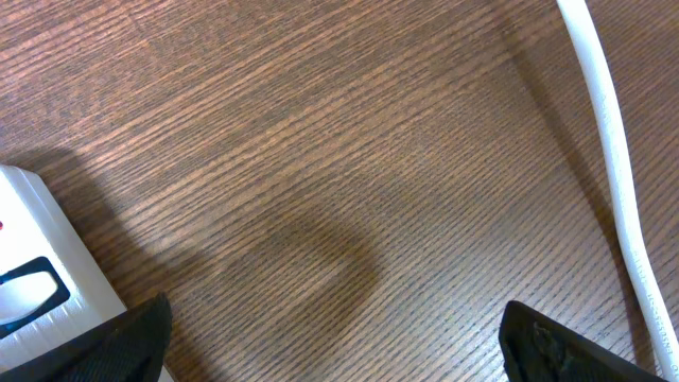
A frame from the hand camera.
Operator: Left or right of the claw is the white strip?
Robot: right
Operator: Looking down the gripper's axis, how far ahead of the tips is the white strip?
Robot: roughly 4.4 centimetres
